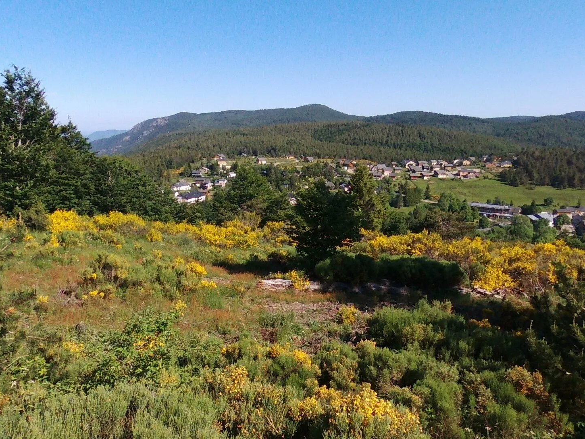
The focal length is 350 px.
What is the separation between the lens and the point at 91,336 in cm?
608

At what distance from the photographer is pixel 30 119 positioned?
18802 mm

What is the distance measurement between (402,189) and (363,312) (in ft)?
238

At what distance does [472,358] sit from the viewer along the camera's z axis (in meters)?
6.25

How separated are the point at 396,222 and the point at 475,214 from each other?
29493 mm

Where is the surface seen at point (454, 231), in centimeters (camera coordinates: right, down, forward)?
(1268, 98, 2845)

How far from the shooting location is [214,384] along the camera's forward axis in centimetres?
440

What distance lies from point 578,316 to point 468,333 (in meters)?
1.79

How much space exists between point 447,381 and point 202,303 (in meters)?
5.74

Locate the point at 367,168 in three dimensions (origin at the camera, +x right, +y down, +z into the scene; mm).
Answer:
(6246, -4285, 29691)

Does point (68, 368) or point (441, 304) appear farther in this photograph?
point (441, 304)

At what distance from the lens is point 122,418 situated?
3.29m

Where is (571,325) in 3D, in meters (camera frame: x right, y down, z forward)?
(4.20, 1.61, 5.60)

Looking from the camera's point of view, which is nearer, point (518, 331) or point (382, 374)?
point (382, 374)

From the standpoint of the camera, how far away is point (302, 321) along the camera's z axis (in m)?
8.18

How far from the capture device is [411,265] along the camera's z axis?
1166cm

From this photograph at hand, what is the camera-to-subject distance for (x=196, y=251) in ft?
46.2

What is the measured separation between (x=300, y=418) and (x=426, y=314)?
5145mm

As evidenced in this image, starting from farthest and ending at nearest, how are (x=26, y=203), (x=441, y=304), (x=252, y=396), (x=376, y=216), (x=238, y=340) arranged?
(x=376, y=216) → (x=26, y=203) → (x=441, y=304) → (x=238, y=340) → (x=252, y=396)

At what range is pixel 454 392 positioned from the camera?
5064 millimetres

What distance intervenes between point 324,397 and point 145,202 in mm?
33094

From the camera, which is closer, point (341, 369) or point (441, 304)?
point (341, 369)

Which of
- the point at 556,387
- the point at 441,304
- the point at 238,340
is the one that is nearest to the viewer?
the point at 556,387
